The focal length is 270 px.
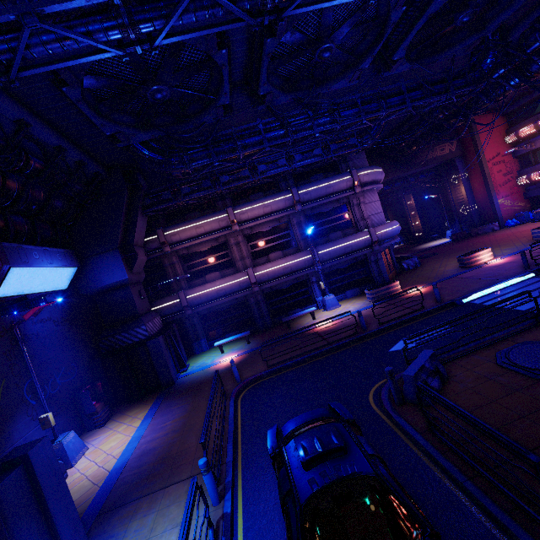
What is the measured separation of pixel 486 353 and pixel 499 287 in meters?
7.39

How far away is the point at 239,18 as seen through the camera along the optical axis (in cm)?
516

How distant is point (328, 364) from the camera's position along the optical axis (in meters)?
11.9

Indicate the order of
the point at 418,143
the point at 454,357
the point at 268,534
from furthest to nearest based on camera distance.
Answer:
the point at 418,143, the point at 454,357, the point at 268,534

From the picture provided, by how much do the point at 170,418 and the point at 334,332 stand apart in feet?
29.3

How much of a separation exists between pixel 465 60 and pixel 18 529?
88.1ft

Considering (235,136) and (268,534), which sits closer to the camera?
(268,534)

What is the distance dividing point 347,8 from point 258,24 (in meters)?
3.06

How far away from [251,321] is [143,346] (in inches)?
318

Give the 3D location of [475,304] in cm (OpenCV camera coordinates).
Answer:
(992, 165, 1303)

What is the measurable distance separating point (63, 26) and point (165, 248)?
50.1 feet

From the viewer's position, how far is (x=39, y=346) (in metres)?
11.8

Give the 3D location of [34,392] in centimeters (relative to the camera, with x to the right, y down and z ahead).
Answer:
(-944, 492, 1081)

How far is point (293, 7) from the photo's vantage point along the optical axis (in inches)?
201

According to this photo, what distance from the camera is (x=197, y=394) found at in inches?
504

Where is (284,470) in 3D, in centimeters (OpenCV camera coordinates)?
(26, 351, 473)

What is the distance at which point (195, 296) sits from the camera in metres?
19.1

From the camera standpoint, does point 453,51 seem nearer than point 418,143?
Yes

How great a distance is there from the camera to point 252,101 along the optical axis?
1182 centimetres

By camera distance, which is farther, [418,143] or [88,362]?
[418,143]

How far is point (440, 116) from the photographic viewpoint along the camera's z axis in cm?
2191

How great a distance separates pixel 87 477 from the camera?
907cm

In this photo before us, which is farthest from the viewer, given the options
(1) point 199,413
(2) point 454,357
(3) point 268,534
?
(1) point 199,413
